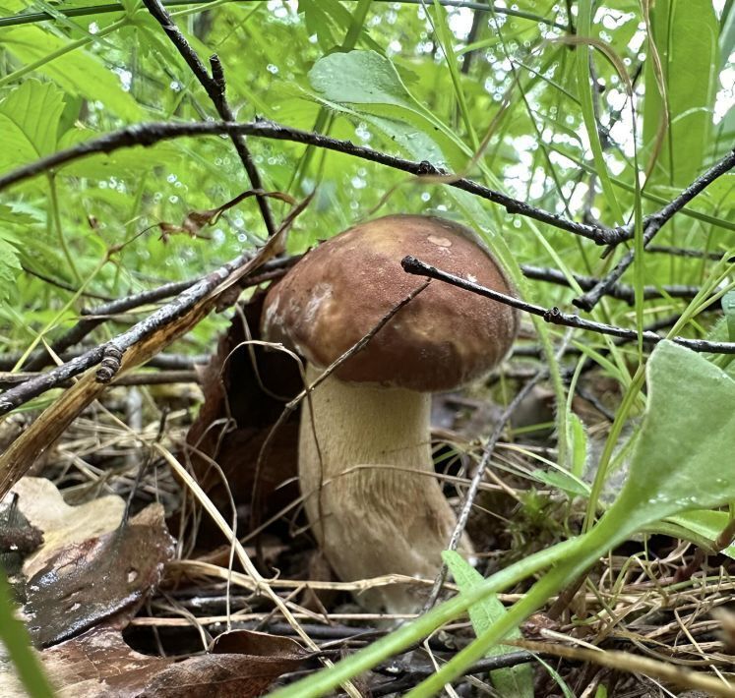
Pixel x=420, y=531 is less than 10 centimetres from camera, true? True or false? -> false
